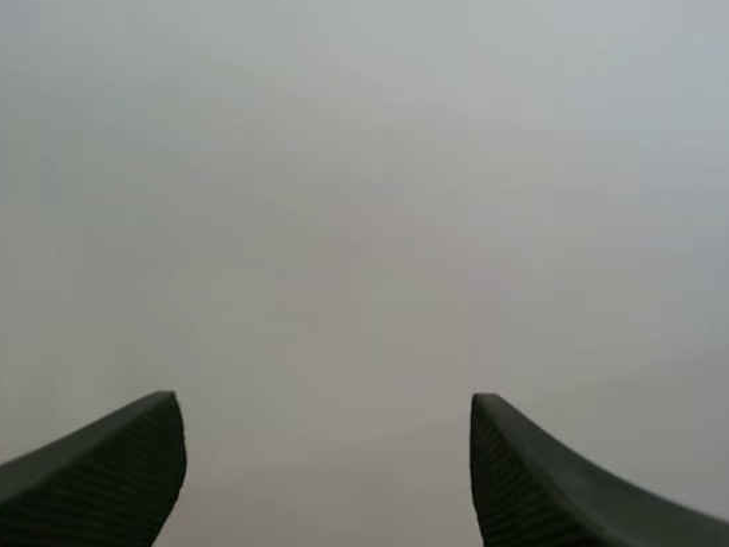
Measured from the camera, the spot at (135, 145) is 14.6 inches away.
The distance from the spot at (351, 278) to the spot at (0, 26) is 11.7 inches.
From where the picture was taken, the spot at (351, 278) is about 15.0 inches away.
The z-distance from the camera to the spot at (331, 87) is 13.0 inches.
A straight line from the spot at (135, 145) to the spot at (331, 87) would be 5.8 inches long.
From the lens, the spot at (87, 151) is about 14.9 inches away.
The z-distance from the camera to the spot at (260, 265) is 15.3 inches.
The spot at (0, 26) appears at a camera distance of 14.3 inches.
